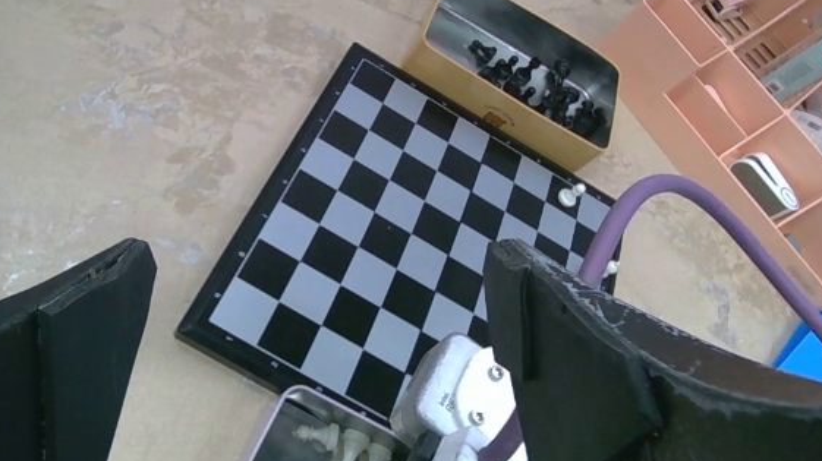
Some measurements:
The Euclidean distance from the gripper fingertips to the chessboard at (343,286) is 28.4 centimeters.
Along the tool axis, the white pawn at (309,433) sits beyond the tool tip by 4.6 centimeters.
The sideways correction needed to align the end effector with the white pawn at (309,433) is 2.2 centimeters to the left.
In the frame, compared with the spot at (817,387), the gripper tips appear higher.
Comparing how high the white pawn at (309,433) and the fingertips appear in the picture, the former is lower.
